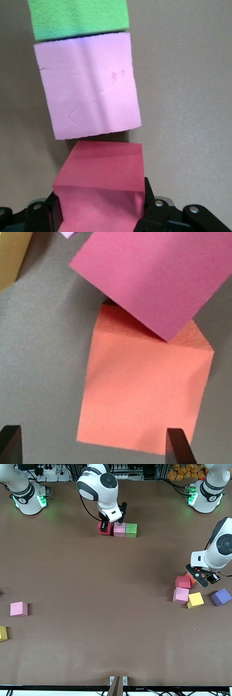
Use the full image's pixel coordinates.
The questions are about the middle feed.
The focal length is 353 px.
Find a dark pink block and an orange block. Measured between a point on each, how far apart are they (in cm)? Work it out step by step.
Dark pink block: pixel (162, 249), depth ≈ 15.5 cm
Orange block: pixel (141, 388), depth ≈ 17.5 cm
Offset across the image ≈ 6.5 cm
Depth offset = 17.5 − 15.5 = 2.0 cm
Straight-line distance = √(offset across the image² + depth offset²) = √(6.5² + 2.0²) = 6.8 cm
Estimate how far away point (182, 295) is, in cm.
16.1
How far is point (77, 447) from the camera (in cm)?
25.7
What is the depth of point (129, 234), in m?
0.153
